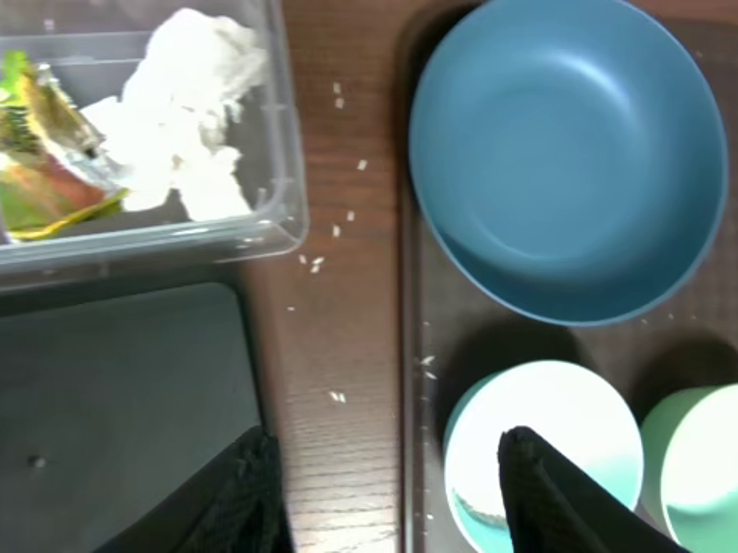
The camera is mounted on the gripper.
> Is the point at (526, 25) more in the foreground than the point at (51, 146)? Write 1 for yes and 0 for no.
0
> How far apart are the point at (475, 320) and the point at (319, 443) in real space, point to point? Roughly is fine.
About 13 cm.
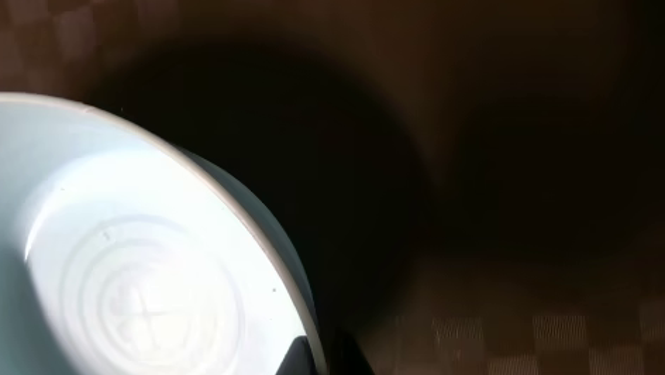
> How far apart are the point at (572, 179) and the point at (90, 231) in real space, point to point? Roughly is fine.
About 12 cm.
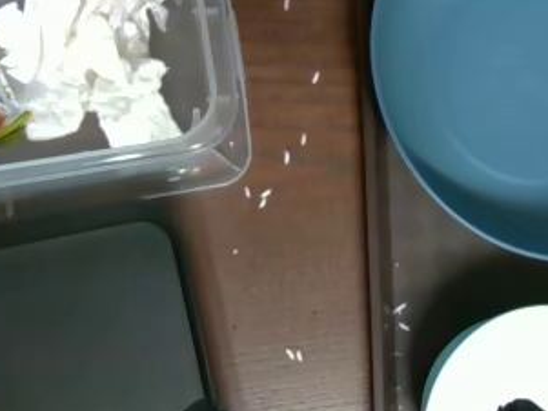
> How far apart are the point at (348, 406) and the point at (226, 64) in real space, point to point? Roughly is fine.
About 19 cm.
